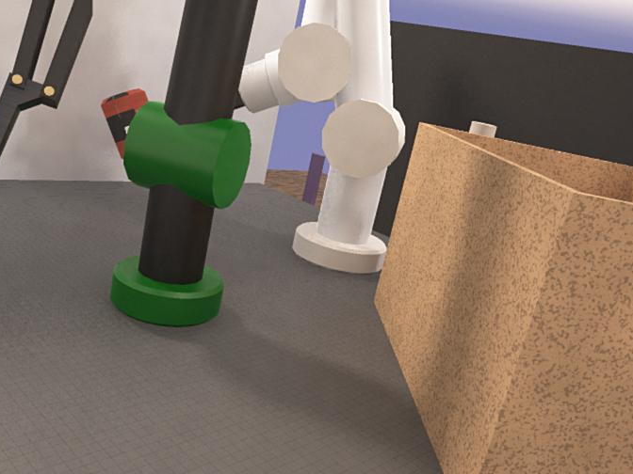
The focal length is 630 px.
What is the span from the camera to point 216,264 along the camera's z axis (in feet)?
2.54

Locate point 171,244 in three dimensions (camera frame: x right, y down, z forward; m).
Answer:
(-0.134, 0.007, 0.578)

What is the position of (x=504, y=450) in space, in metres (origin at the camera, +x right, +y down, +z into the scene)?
(0.116, 0.132, 0.394)

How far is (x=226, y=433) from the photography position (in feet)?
1.45

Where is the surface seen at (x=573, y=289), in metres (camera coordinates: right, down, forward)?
(0.147, 0.030, 0.367)

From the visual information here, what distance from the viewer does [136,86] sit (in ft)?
3.41

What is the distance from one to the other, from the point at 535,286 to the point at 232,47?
13.07 inches

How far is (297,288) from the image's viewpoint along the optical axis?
2.481 ft

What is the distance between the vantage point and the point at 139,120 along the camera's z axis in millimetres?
559

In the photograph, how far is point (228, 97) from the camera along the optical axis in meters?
0.56

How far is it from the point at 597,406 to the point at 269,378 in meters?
0.25

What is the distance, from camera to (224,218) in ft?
3.24

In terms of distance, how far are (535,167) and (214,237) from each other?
429 millimetres

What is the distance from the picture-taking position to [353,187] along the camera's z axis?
0.84 m

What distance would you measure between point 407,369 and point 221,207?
0.23 meters

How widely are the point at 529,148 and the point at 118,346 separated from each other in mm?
493

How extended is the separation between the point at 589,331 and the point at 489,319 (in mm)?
69

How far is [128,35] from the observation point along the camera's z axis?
99.9 cm

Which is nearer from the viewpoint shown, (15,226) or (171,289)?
(171,289)
